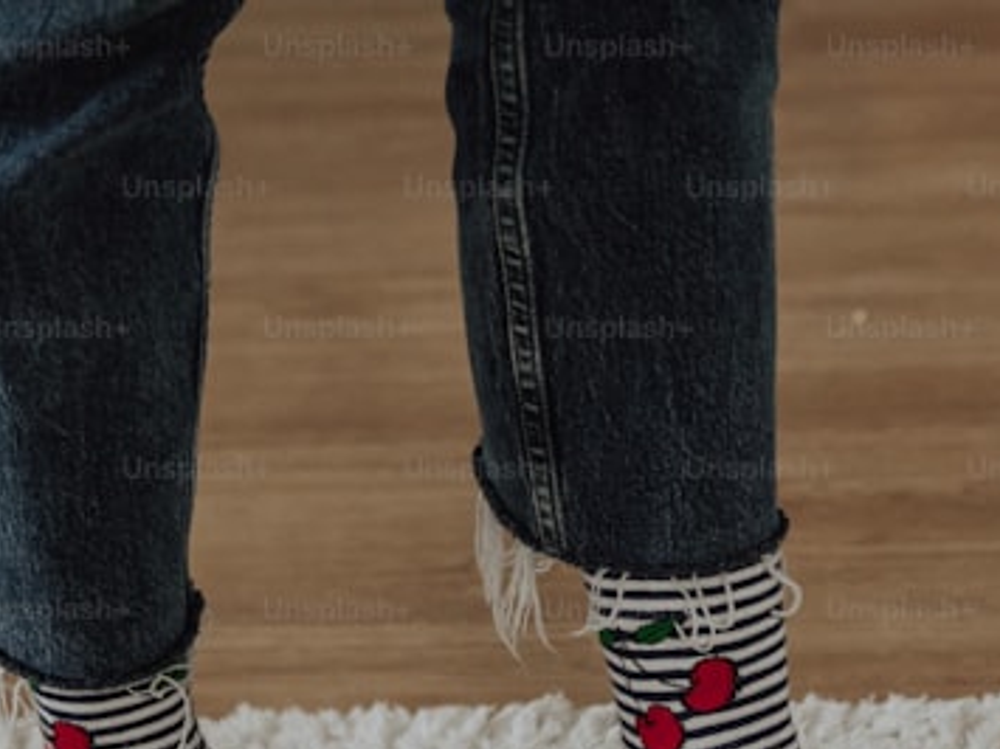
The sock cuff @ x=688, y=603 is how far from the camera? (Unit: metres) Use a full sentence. Relative to the camera, the sock cuff @ x=688, y=603 sits at a depth of 1.696 metres.
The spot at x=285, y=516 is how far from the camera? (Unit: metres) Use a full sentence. Relative to the camera, the spot at x=285, y=516 sits at a depth of 2.173 metres.
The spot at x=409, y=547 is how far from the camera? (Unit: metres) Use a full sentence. Relative to the camera, the spot at x=409, y=547 sits at a depth of 2.139 metres.
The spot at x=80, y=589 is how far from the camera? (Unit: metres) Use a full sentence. Relative to the camera, the spot at x=80, y=589 sits at a depth of 1.616 metres.
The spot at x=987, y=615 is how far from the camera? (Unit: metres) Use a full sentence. Relative to the camera, the spot at x=987, y=615 sits at a depth of 2.069 metres.
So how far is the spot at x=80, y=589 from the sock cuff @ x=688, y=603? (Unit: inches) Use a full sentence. From the spot at x=80, y=589 to the sock cuff @ x=688, y=603 it is 9.3 inches.
